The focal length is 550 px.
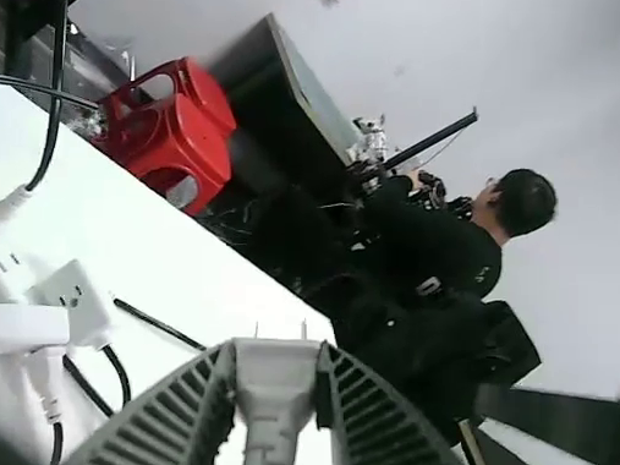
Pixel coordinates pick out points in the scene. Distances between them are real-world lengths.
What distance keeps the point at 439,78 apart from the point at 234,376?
7.166 feet

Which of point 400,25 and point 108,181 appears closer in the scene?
point 108,181

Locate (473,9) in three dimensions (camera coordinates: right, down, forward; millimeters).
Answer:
(559, -765, 1966)

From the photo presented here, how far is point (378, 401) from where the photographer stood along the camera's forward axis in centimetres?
10.6

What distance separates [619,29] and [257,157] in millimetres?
1433

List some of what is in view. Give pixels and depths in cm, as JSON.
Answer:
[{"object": "two-prong plug", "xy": [274, 409], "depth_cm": 11.6}]

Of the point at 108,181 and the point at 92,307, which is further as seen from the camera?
the point at 108,181

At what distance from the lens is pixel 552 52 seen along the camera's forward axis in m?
2.165

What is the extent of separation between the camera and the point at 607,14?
2.079 m

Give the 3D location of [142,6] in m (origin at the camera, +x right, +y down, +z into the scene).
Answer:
(-0.506, -0.681, 1.662)

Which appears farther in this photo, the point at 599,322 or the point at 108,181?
the point at 599,322

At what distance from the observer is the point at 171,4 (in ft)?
5.505

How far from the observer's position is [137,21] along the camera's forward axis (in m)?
1.693

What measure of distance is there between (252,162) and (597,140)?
4.773 ft

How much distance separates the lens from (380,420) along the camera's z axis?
10.1 cm

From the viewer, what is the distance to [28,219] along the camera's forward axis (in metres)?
0.323

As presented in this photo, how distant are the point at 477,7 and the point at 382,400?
2.100 metres

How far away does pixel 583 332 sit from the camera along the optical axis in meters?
2.164
